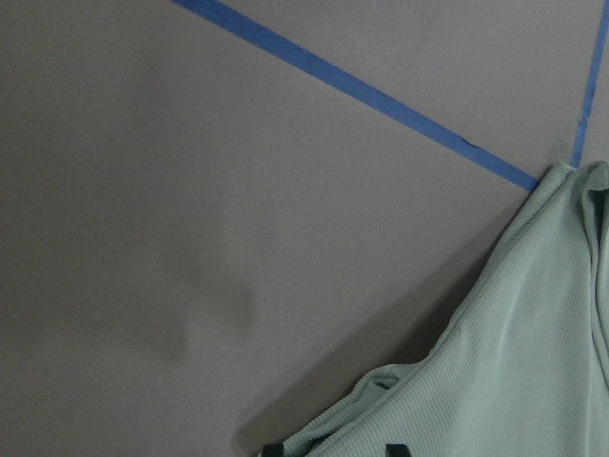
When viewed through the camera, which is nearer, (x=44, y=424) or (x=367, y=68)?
(x=44, y=424)

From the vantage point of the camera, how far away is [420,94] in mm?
240

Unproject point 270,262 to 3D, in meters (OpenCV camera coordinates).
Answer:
(-0.016, 0.014, 0.206)

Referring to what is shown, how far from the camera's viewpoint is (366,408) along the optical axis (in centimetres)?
20.8

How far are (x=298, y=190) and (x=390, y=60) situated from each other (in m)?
0.087

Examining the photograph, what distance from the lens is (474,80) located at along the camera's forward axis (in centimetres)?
25.7

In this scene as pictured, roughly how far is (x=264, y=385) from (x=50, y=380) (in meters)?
0.088

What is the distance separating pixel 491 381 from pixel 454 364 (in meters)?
0.048

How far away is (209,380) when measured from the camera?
19.6 cm

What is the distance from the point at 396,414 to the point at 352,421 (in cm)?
2.0

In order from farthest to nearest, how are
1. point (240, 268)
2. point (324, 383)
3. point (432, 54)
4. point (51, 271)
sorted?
point (432, 54) > point (324, 383) > point (240, 268) > point (51, 271)

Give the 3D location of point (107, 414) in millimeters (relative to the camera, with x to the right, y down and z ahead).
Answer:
(-80, 74, 178)

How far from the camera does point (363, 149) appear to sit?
0.741 feet

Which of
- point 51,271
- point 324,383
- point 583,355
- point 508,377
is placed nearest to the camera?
point 51,271

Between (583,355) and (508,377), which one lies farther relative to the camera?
(583,355)

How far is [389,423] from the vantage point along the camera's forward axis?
200mm

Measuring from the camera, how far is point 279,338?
20.9 cm

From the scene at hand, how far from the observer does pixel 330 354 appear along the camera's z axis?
0.222 meters

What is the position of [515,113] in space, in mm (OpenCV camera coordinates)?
(130, -73, 273)

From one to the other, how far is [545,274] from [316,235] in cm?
16.5

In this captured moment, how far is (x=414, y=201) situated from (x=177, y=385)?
0.150m

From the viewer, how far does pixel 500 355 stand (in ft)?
0.827

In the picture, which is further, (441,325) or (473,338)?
(441,325)
